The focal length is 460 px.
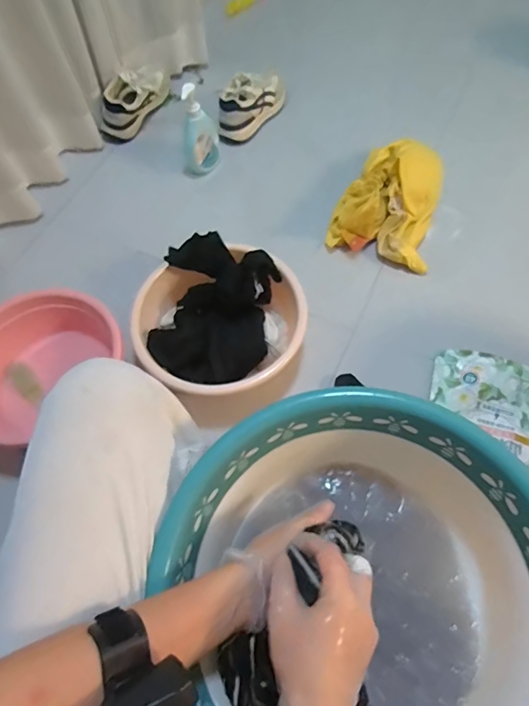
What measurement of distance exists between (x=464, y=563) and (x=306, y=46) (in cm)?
199.7

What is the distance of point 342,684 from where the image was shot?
1.056ft

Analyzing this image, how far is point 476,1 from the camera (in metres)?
1.674

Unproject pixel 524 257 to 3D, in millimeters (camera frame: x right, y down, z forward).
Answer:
(1117, -412, 1967)

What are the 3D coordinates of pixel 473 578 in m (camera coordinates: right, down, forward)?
(0.227, 0.244, 0.496)

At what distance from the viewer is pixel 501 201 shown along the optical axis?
199.0 cm

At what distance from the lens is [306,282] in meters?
1.040

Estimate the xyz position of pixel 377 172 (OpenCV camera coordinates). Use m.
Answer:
(0.258, -0.410, 1.043)

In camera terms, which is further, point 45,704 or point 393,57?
point 393,57

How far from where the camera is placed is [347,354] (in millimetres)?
926

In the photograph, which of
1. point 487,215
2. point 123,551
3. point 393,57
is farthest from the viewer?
point 487,215

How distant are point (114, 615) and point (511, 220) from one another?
2158 mm

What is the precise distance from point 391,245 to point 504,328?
1.319 meters

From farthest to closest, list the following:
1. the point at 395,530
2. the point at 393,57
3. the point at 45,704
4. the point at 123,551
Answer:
the point at 393,57 → the point at 395,530 → the point at 123,551 → the point at 45,704

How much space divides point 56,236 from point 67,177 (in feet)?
0.614

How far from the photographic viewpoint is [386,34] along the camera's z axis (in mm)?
1810

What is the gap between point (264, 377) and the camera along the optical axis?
79.2cm

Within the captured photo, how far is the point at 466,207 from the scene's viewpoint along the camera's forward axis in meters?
2.098

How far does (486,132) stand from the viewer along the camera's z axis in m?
1.910

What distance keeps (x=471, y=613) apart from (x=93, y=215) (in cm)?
110.5

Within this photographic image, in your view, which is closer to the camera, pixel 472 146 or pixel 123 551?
pixel 123 551

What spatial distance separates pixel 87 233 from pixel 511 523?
1.057m

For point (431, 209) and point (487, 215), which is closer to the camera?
point (431, 209)
